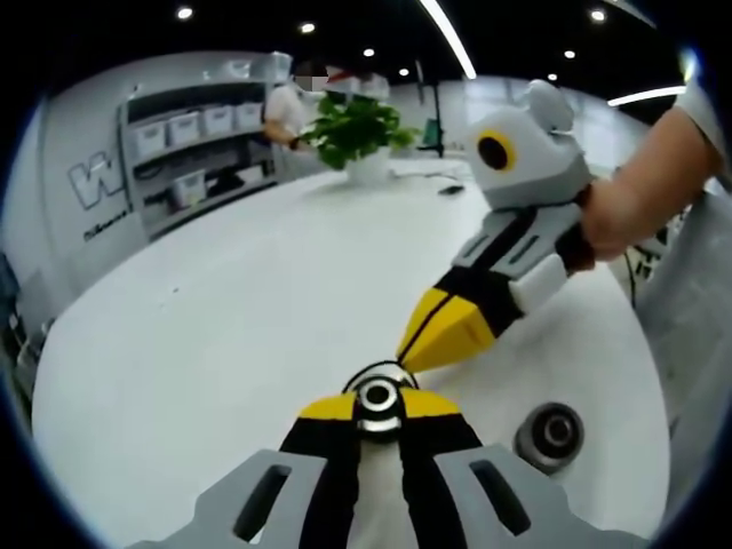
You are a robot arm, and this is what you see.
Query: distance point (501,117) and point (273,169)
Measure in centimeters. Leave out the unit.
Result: 285.5
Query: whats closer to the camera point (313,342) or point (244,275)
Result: point (313,342)
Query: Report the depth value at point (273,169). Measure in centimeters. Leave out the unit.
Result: 240.3
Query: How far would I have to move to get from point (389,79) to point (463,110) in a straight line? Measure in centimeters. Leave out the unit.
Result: 177.5
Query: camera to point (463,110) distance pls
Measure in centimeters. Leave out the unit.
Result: 386.6
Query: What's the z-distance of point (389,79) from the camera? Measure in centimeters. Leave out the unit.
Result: 398.7
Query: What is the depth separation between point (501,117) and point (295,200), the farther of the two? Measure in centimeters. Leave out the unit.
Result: 58.2
